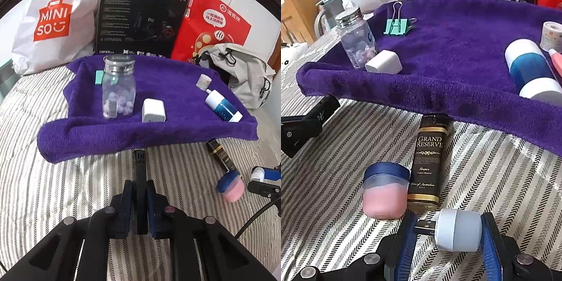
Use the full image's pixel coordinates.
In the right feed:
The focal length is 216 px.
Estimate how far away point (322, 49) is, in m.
0.332
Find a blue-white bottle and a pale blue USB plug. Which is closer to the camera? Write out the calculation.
Blue-white bottle: pixel (534, 74), depth ≈ 14.6 cm
Pale blue USB plug: pixel (456, 230), depth ≈ 10.5 cm
Depths: 10.5 < 14.6
Closer to the camera: pale blue USB plug
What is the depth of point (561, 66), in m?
0.180
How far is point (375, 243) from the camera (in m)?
0.136
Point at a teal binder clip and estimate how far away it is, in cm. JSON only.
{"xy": [397, 26], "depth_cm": 26.7}
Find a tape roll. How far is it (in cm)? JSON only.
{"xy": [554, 36], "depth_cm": 18.8}
